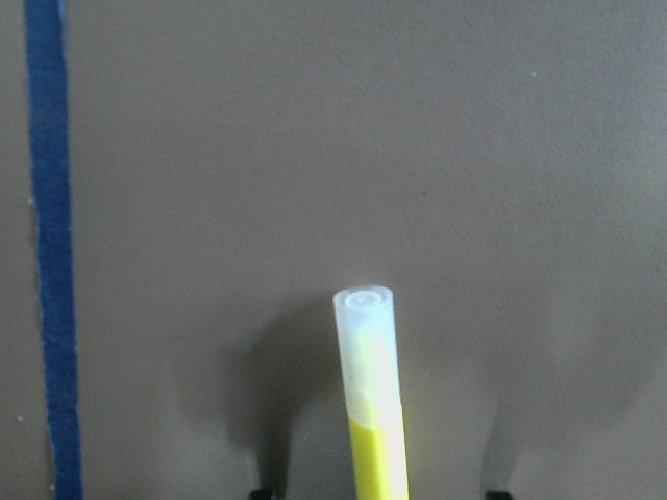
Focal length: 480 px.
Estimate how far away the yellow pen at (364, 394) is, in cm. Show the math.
True size: about 1.5 cm
Edges: (345, 396), (399, 391)
Apparent size = sqrt((399 - 345)^2 + (396 - 391)^2) = 54 px
Depth = focal length * true size / apparent size = 480 * 1.5 / 54 = 13.3 cm
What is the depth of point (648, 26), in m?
0.113
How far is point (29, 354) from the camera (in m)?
0.141
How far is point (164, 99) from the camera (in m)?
0.119
